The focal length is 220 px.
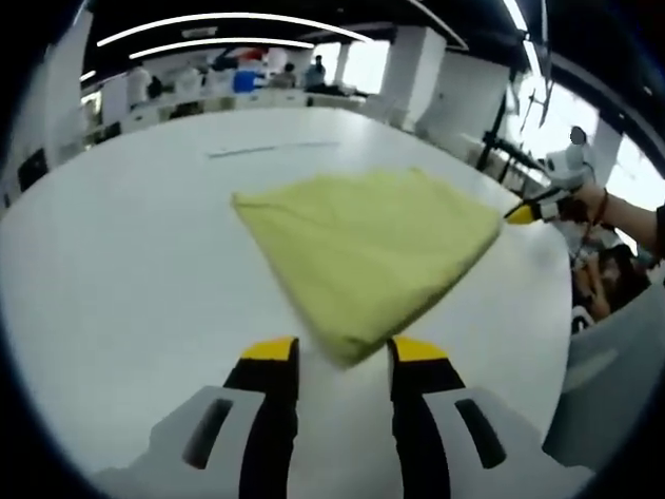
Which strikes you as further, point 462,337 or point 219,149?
point 219,149

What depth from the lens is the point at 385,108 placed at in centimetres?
214.7

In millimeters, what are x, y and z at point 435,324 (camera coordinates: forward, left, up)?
(155, -80, -59)

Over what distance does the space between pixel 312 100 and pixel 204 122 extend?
6.877 ft

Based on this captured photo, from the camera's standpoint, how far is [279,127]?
53.3 centimetres

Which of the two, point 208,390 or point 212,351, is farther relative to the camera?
point 212,351

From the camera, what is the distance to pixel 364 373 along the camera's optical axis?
123 millimetres

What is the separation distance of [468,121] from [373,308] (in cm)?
458.1

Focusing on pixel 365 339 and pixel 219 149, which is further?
pixel 219 149

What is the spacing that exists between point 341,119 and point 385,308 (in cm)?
77.6

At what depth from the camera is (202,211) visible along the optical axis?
22.2 cm

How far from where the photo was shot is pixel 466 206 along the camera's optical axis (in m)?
0.340

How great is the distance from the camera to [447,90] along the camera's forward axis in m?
3.119

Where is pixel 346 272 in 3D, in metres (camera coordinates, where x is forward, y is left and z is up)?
(0.187, -0.011, -0.019)

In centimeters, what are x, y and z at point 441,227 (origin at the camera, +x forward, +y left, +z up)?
(26.9, -14.2, 2.9)

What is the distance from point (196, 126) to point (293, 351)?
730 mm

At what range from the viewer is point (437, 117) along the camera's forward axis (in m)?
3.543

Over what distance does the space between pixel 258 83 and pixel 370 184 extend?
5.415 m

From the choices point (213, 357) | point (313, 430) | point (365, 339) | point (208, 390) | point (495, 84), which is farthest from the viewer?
point (495, 84)

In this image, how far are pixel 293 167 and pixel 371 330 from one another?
0.926 ft

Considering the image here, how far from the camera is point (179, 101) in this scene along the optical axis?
1368mm

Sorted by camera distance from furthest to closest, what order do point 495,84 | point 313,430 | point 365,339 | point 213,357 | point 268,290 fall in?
1. point 495,84
2. point 268,290
3. point 365,339
4. point 213,357
5. point 313,430

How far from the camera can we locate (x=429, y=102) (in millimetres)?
3201
